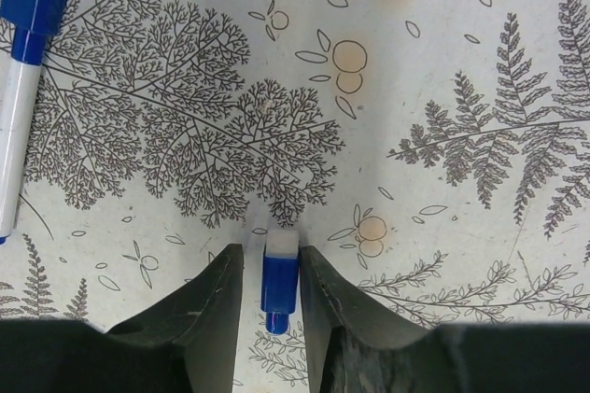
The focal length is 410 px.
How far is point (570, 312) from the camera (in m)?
0.153
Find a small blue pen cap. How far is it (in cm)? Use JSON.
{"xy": [281, 255], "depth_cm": 14.5}
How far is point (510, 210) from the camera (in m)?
0.141
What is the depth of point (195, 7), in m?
0.125
